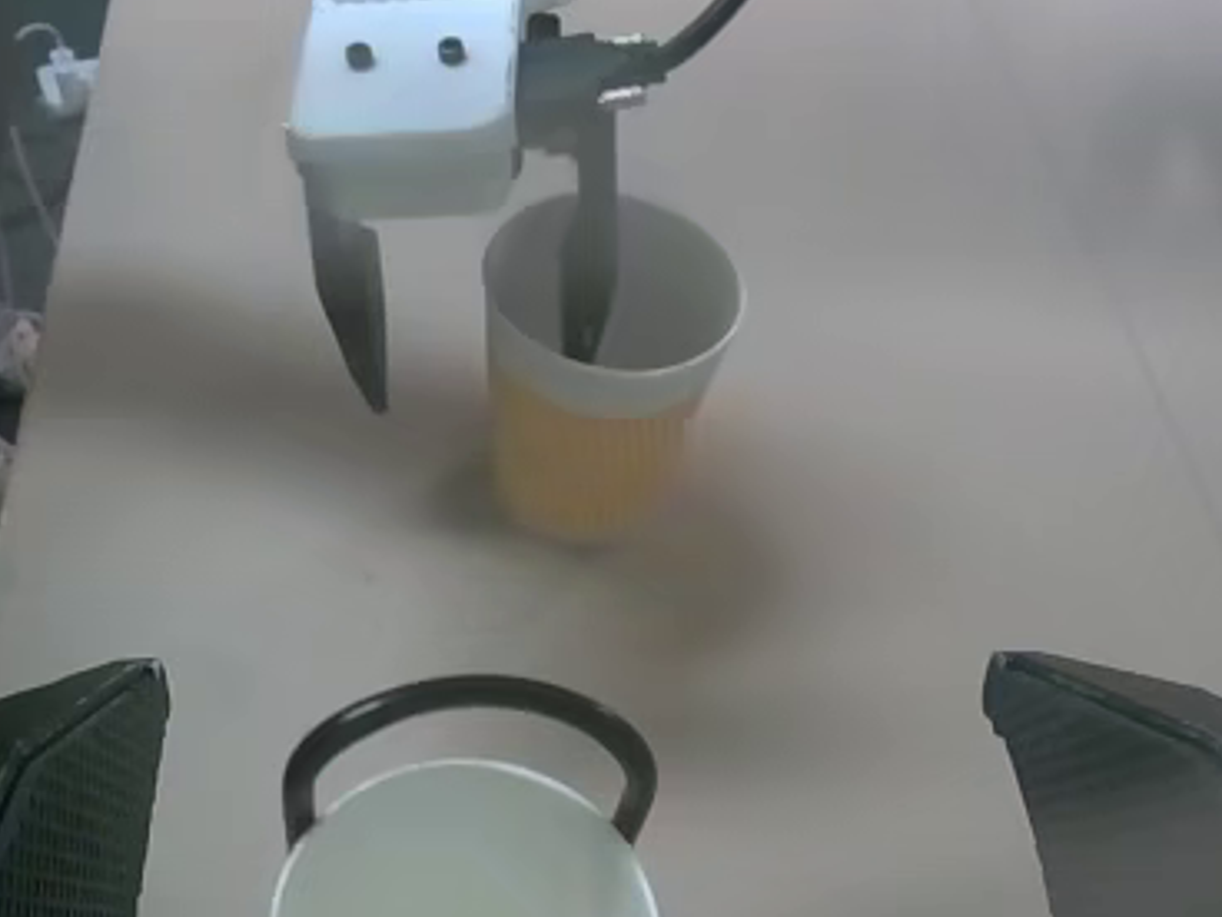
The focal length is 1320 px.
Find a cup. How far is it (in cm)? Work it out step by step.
Position in the image: (586, 430)
Endpoints: (489, 368), (715, 368)
Size in pixels = 715 - 489 = 226 px
Actual size: about 6.1 cm
Depth = focal length * actual size / size in pixels = 1320 * 6.1 / 226 = 35.6 cm
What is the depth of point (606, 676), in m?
0.379
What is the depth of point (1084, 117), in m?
0.553
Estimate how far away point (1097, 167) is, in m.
0.535
